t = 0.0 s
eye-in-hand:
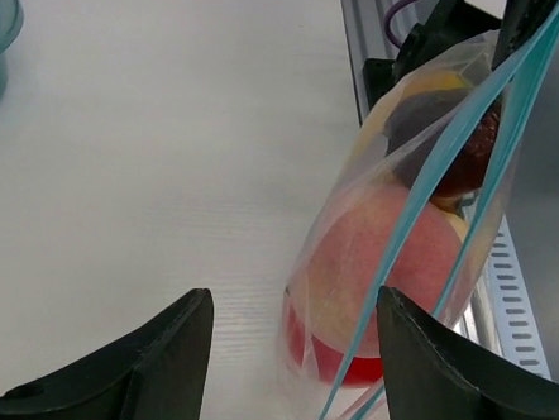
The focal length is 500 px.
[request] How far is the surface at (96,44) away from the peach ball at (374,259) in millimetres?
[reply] around 411 mm
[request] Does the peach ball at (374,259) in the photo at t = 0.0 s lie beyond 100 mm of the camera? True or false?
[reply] true
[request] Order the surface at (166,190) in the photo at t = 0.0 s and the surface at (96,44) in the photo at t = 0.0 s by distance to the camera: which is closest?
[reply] the surface at (166,190) in the photo at t = 0.0 s
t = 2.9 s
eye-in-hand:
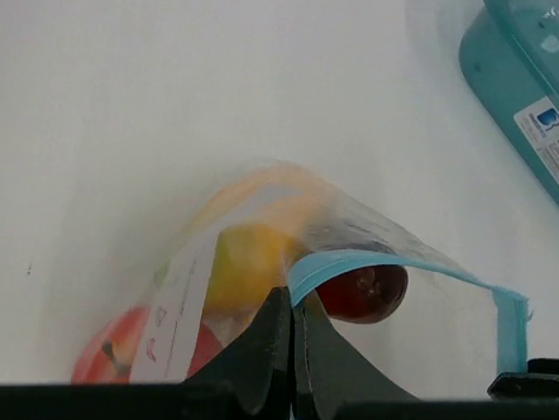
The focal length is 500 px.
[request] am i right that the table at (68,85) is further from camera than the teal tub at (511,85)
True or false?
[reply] false
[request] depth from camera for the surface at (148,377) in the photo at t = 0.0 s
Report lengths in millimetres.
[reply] around 86 mm
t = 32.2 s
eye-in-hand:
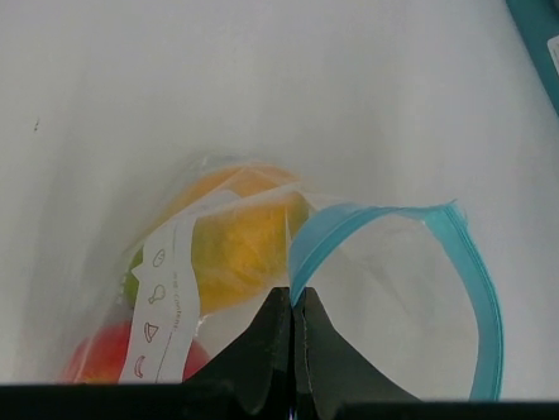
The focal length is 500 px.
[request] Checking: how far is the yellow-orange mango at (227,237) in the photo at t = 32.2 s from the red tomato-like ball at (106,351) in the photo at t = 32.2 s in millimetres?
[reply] around 89 mm
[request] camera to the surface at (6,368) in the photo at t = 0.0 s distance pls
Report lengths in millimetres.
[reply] around 333 mm
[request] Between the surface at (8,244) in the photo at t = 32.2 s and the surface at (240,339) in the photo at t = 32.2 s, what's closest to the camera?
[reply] the surface at (240,339) in the photo at t = 32.2 s
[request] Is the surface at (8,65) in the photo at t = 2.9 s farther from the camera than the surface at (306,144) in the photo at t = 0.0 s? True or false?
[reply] false
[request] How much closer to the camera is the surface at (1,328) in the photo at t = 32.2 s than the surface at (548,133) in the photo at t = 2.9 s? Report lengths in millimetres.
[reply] 170 mm
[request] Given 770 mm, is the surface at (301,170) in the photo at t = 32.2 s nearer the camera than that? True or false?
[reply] true
